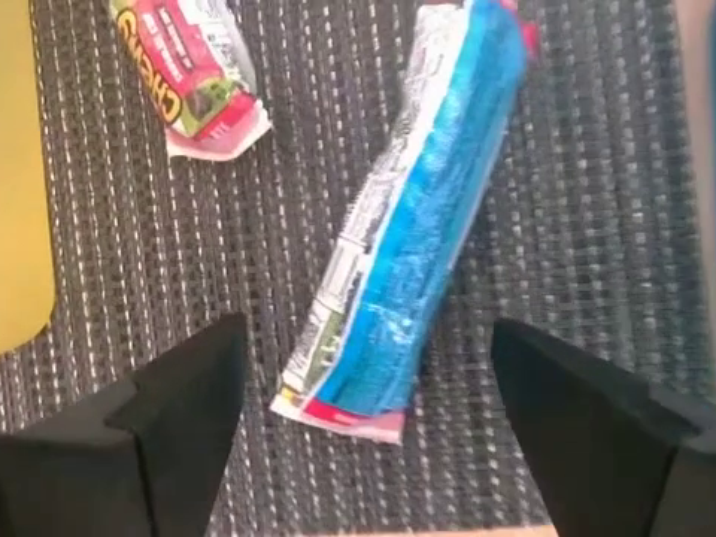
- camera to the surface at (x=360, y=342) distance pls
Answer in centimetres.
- 13.3 cm
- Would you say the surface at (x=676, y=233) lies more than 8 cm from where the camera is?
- yes
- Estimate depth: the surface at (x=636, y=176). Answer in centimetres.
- 14.9 cm
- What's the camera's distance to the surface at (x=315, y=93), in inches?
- 6.0 in
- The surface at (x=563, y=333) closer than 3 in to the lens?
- no
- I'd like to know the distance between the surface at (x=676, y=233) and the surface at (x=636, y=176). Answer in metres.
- 0.020 m
